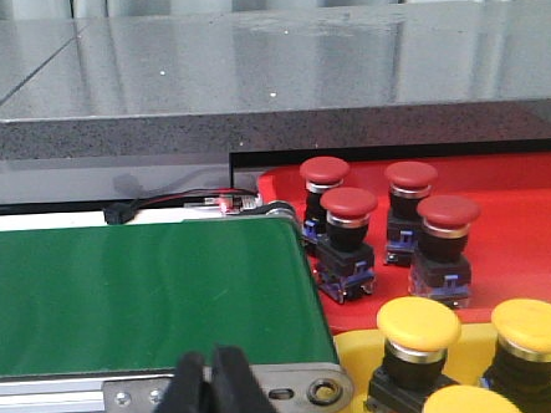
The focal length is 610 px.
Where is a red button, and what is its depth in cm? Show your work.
Location: (321, 169)
Opposite edges: (300, 171), (348, 171)
Span in pixels = 348 − 300 = 48 px
Physical span ≈ 3.6 cm
Depth = focal length × physical span ÷ span in pixels = 610 × 3.6 ÷ 48 = 45.8 cm
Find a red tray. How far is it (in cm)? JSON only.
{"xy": [536, 245], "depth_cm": 50.2}
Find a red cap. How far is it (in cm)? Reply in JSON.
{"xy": [442, 210], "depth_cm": 39.4}
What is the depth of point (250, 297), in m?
0.333
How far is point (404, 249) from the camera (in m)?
0.469
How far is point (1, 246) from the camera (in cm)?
39.8
